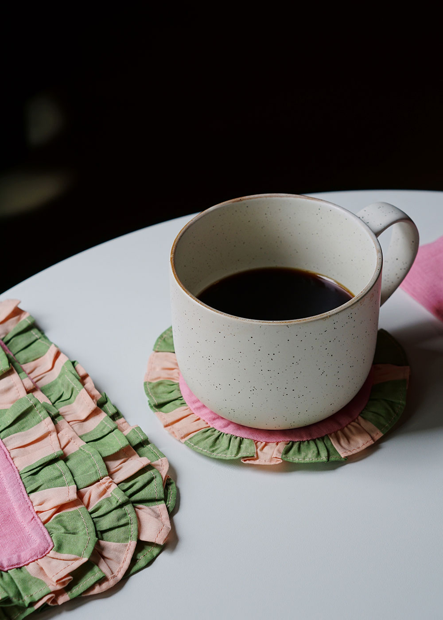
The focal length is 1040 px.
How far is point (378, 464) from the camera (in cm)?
47.1
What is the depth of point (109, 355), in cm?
53.2
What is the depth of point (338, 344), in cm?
44.1
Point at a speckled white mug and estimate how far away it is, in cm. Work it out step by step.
Position in the image: (284, 348)
Edges: (206, 404), (375, 203)
Apparent span = sqrt((375 - 206)^2 + (404 - 203)^2) = 263 px
Actual span ≈ 11.7 cm
Distance = focal length * actual span / apparent span = 1040 * 11.7 / 263 = 46.3 cm
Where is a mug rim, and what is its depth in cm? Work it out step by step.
Position in the image: (290, 320)
Edges: (171, 253), (382, 266)
Apparent span = sqrt((382 - 171)^2 + (266 - 253)^2) = 211 px
Actual span ≈ 9.1 cm
Distance = focal length * actual span / apparent span = 1040 * 9.1 / 211 = 44.9 cm
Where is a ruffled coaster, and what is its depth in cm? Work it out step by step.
Position in the image: (280, 443)
Edges: (155, 413), (401, 413)
Apparent span = 401 - 155 = 246 px
Actual span ≈ 11.4 cm
Distance = focal length * actual span / apparent span = 1040 * 11.4 / 246 = 48.2 cm
